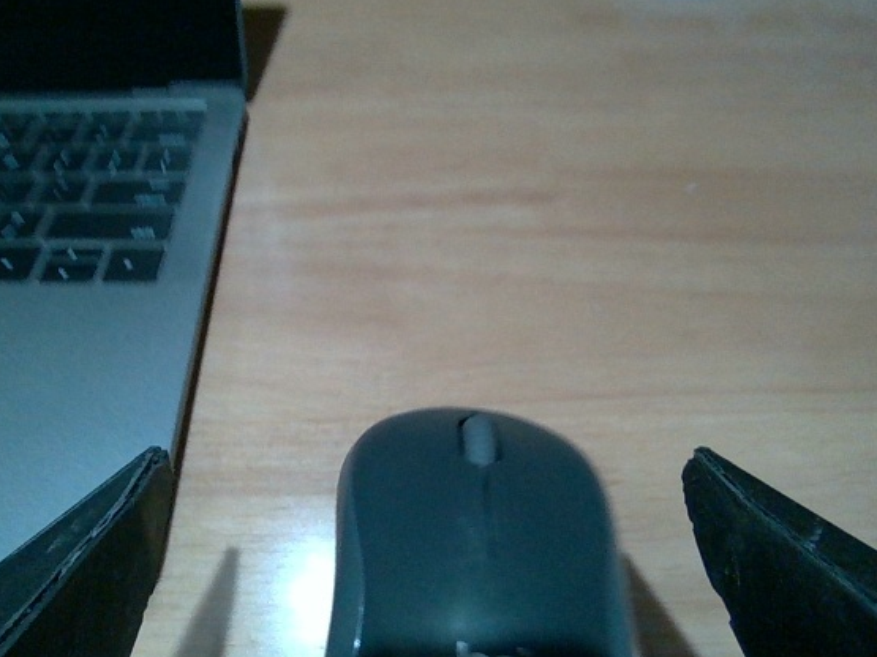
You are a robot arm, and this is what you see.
I need to know whether the mouse at pixel (478,563) is less than 40 mm from the hand's fingertips. (yes/no) Answer: Yes
